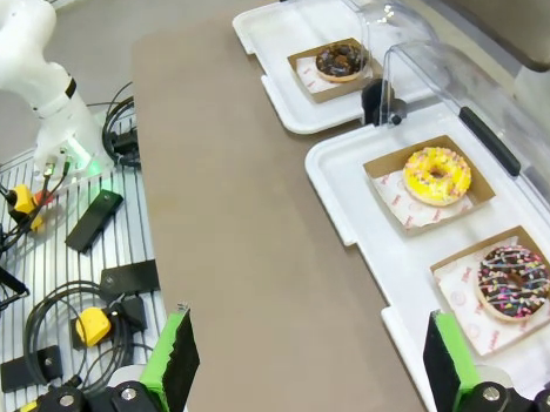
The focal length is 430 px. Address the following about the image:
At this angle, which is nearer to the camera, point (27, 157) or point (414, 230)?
point (414, 230)

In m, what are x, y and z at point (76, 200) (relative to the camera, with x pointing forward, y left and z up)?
(0.909, 0.455, 0.013)

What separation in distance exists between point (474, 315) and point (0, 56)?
2.894 feet

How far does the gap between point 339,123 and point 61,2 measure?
13.257 ft

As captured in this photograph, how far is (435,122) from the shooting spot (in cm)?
63.9

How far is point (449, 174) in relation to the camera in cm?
55.2

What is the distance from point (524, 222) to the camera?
51.3cm

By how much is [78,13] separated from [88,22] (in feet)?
1.205

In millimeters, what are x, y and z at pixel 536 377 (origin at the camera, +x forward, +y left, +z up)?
(385, -290, -192)

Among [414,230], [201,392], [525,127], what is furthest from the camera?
[414,230]

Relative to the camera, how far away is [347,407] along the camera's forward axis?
0.434 metres

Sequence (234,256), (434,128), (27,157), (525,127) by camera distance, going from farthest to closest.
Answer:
(27,157) → (434,128) → (234,256) → (525,127)

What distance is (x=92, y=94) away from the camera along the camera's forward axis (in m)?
2.380

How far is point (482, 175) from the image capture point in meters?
0.541

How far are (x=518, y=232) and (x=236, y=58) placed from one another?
653 mm

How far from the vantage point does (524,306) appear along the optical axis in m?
0.420

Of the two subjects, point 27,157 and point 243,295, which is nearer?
point 243,295

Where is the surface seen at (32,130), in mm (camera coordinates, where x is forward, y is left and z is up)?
(2344, 1521, 467)

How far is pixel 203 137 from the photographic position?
73.4cm

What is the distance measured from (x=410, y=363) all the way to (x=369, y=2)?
504 millimetres

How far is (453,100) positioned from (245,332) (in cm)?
36.6

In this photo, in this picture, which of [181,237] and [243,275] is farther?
[181,237]

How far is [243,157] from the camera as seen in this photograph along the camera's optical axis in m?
0.686
